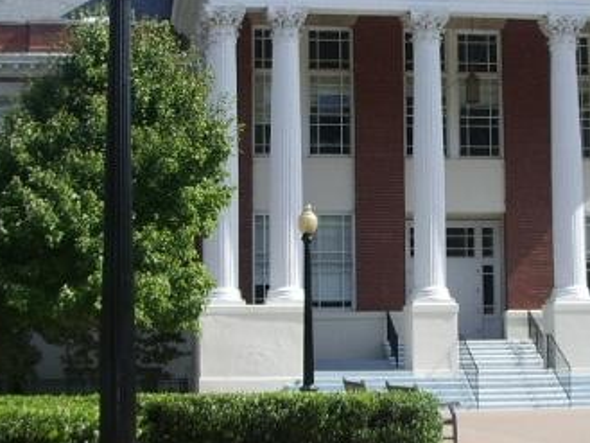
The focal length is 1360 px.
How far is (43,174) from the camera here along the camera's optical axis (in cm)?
2494

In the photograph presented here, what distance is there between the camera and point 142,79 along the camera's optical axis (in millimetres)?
26705

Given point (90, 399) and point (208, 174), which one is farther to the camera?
point (208, 174)

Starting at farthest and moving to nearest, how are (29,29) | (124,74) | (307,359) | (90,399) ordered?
(29,29), (307,359), (90,399), (124,74)

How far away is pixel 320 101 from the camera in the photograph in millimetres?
35943

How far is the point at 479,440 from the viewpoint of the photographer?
74.1 ft

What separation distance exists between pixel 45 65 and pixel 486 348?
13.9 meters

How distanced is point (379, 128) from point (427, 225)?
169 inches

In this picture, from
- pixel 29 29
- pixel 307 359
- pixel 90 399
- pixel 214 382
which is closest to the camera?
pixel 90 399

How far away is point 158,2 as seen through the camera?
140 ft

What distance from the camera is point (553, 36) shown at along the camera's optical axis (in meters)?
33.4

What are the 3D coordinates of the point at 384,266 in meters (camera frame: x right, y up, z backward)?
(2.32, -1.16, -35.16)

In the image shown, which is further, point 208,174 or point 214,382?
point 214,382

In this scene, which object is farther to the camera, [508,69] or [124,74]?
[508,69]

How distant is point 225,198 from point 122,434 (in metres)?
17.2

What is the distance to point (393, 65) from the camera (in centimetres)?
3594

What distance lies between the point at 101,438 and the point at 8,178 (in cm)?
1711

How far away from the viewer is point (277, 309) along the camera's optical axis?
31508mm

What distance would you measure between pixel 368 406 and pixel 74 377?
53.0 feet

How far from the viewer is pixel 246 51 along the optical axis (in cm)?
3561

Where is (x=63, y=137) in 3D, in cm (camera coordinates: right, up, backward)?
(-440, 161, -2609)

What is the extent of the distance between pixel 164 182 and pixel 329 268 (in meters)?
10.2

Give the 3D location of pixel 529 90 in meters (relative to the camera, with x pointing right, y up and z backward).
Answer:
(6.34, 3.53, -36.50)
